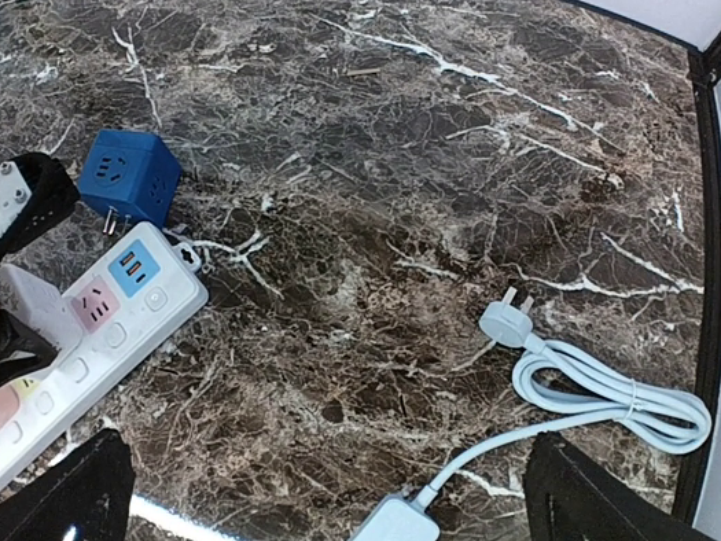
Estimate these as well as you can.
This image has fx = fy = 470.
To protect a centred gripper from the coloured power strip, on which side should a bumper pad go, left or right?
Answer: Left.
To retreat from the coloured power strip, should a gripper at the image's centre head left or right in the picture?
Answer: Right.
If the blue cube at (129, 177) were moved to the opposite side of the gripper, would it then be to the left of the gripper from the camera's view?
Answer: No.
